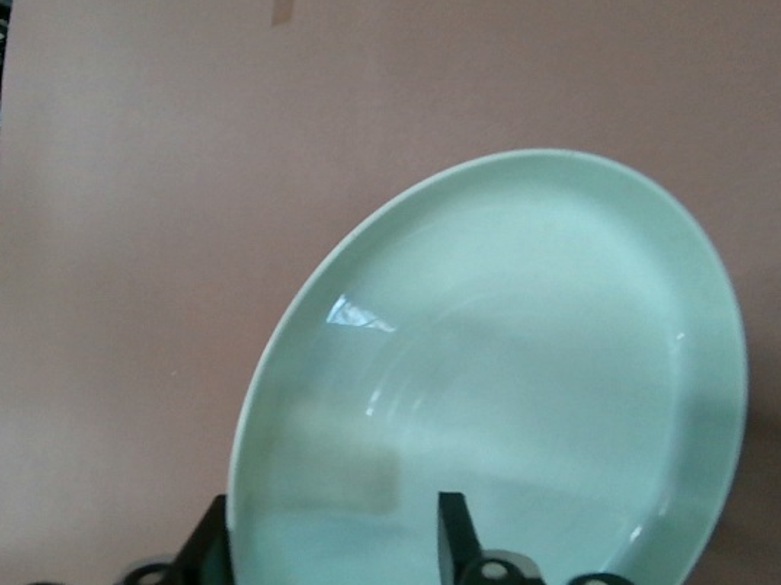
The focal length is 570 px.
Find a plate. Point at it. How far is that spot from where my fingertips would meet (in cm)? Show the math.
Where the fingertips would meet: pixel (342, 519), depth ≈ 16.4 cm
Plate: pixel (521, 342), depth ≈ 18.2 cm
Forward = object depth − fingertip depth = 18.2 − 16.4 = 1.8 cm
Right of the fingertips ≈ 5.6 cm
Down from the fingertips ≈ -5.0 cm
Straight-line distance = √(forward² + right² + down²) = √(1.8² + 5.6² + (-5.0)²) = 7.7 cm
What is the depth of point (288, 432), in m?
0.170
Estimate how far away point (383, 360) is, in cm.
17.8
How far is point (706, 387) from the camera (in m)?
0.186
